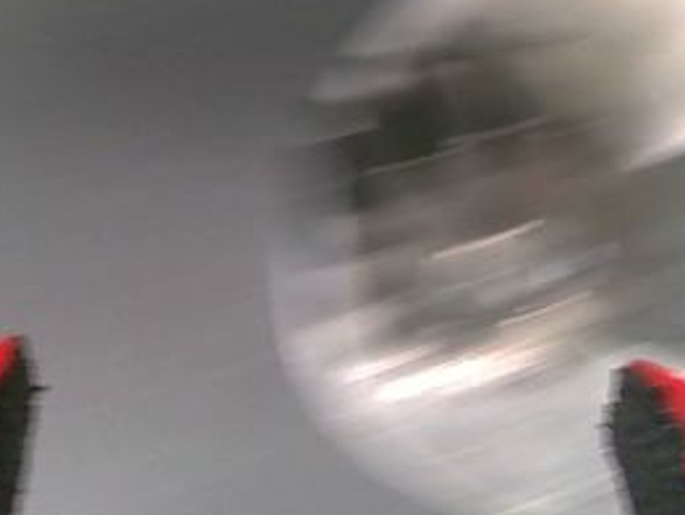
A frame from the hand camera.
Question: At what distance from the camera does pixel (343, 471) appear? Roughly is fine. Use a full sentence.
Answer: The depth of pixel (343, 471) is 19 cm.

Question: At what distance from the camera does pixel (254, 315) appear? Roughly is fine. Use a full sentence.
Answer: The depth of pixel (254, 315) is 16 cm.

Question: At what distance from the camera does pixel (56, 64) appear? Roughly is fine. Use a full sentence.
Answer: The depth of pixel (56, 64) is 13 cm.

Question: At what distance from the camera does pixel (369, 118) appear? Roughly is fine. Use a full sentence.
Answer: The depth of pixel (369, 118) is 14 cm.

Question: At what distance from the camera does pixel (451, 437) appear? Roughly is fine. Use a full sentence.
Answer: The depth of pixel (451, 437) is 19 cm.

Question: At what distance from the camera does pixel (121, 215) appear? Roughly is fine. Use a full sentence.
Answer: The depth of pixel (121, 215) is 15 cm.

